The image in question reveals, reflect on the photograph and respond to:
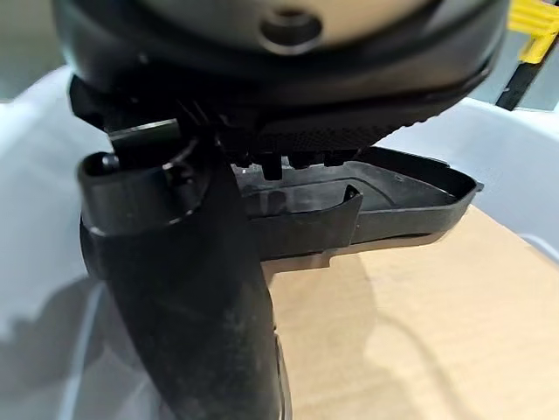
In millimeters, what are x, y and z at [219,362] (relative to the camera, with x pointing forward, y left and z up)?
(65, 15, -35)

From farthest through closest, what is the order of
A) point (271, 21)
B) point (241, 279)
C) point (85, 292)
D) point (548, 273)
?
point (548, 273)
point (85, 292)
point (241, 279)
point (271, 21)

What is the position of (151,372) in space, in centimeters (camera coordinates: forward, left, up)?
(6.3, 3.1, -3.7)

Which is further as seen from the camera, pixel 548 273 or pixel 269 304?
pixel 548 273

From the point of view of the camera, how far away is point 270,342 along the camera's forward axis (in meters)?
0.08

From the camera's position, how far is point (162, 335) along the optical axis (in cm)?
5.9

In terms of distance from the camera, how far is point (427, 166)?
289 mm

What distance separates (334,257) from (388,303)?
51mm

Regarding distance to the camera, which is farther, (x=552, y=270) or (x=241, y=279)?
(x=552, y=270)

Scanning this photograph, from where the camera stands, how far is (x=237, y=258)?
63 mm

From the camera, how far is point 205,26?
4.2cm

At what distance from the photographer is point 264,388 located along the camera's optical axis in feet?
0.25

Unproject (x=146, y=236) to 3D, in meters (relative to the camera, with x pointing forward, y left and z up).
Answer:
(0.051, 0.026, -0.003)

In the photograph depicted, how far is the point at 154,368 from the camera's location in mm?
63

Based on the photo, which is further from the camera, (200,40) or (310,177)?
(310,177)

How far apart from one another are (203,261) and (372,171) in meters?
0.28

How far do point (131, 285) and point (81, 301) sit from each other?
146 millimetres

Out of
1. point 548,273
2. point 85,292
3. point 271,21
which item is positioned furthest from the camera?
point 548,273

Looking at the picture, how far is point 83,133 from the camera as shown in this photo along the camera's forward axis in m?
0.18

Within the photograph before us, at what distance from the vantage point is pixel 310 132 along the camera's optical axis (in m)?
0.06

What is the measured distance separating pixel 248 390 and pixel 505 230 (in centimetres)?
32.2

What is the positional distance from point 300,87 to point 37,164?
167 mm

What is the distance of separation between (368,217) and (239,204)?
0.14 metres
